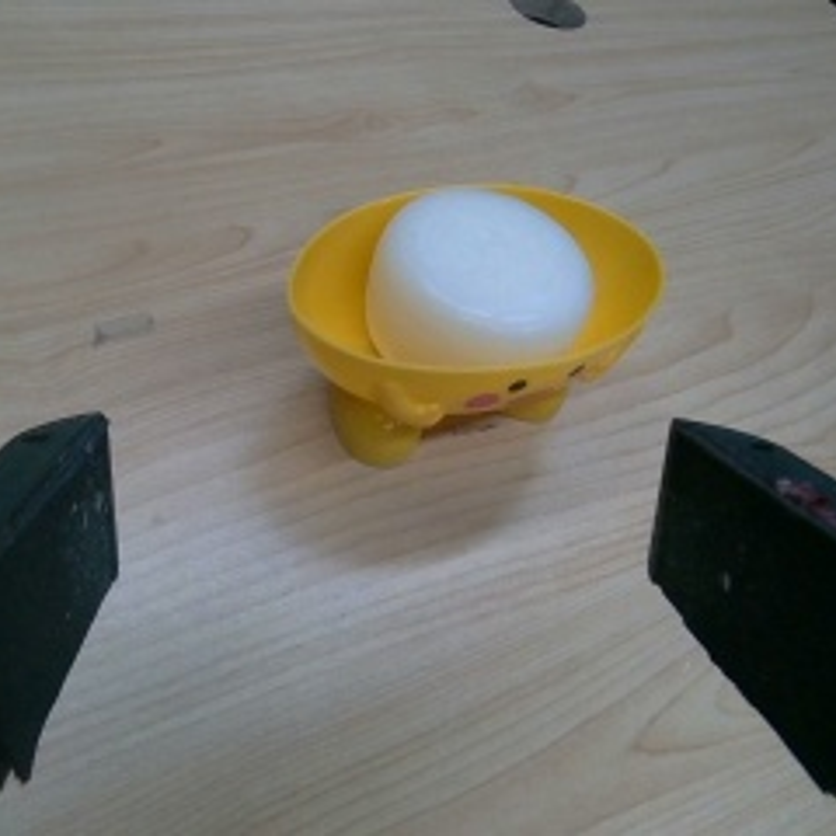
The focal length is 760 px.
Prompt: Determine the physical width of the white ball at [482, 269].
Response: about 64 millimeters

